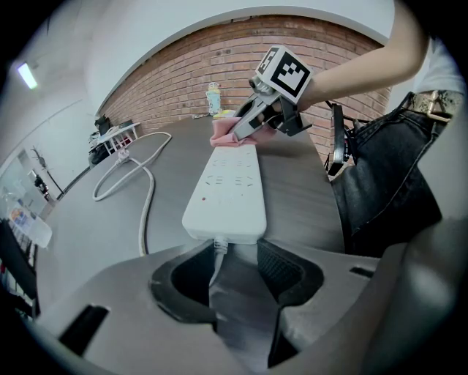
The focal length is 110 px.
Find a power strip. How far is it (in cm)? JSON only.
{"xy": [226, 192], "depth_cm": 12.8}
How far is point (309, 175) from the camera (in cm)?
19.7
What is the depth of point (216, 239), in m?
0.10
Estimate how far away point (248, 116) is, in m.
0.18
